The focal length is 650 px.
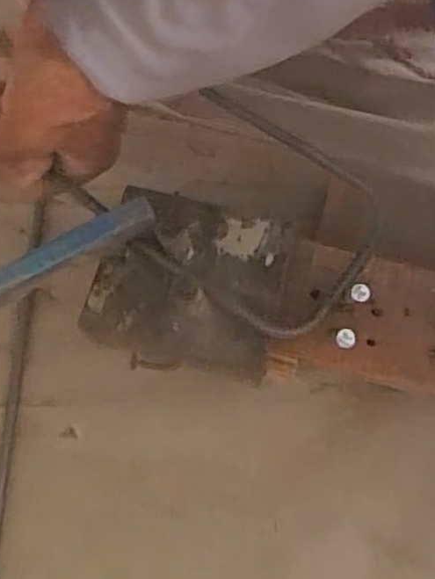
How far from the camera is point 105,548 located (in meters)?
0.38

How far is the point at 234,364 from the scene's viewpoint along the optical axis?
31.4 cm

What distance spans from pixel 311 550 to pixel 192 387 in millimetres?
108

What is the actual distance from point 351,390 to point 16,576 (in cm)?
21.5

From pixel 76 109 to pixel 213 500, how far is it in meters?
0.23

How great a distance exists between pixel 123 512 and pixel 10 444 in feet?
0.26

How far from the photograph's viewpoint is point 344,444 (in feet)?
1.29

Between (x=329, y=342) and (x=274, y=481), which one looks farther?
(x=274, y=481)

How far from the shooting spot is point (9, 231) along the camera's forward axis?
435mm

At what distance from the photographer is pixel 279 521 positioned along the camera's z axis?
38.2 centimetres

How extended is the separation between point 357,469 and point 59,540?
17.2 cm

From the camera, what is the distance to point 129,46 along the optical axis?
0.860ft

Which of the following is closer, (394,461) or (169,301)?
(169,301)

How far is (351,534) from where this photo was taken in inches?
15.07

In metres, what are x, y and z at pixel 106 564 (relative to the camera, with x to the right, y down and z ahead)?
(-0.061, 0.148, 0.378)

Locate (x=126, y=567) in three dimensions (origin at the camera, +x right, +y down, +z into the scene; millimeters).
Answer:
(-50, 148, 377)

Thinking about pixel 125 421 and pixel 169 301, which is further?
pixel 125 421

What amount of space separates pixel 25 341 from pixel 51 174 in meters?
0.13

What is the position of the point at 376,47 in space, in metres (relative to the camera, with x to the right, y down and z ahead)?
(0.116, -0.175, 0.451)

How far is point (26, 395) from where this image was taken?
0.40 metres

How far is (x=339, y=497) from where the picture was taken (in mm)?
387
